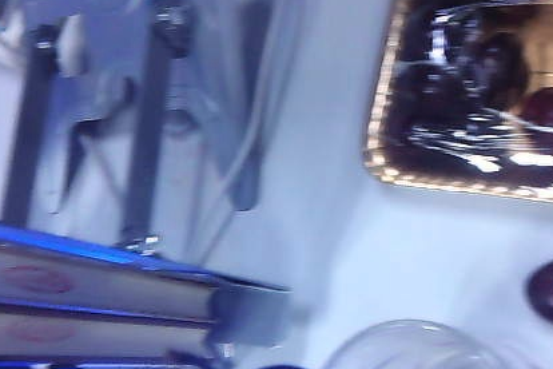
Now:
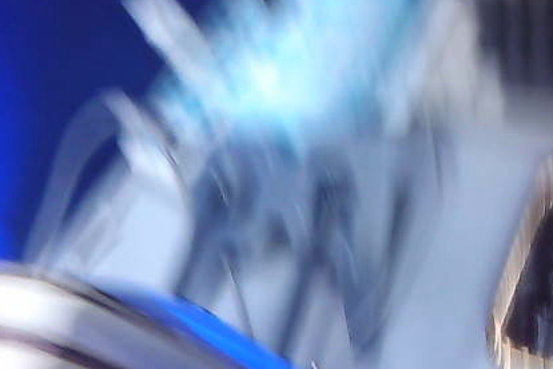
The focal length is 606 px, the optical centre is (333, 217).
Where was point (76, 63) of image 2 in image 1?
out of view
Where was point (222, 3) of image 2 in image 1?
out of view
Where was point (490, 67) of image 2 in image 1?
out of view
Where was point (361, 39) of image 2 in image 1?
out of view
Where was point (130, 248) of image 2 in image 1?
out of view
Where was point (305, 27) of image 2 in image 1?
out of view
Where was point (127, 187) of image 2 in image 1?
out of view
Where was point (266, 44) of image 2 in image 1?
out of view
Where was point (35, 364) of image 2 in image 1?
out of view
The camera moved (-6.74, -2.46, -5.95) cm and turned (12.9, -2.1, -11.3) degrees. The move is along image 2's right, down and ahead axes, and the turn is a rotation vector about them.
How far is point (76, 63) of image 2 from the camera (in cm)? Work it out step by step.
Match in image 1: out of view, so can't triangulate
Depth ≈ 58.1 cm
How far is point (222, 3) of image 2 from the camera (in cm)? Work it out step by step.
Match in image 1: out of view, so can't triangulate
Depth ≈ 61.2 cm
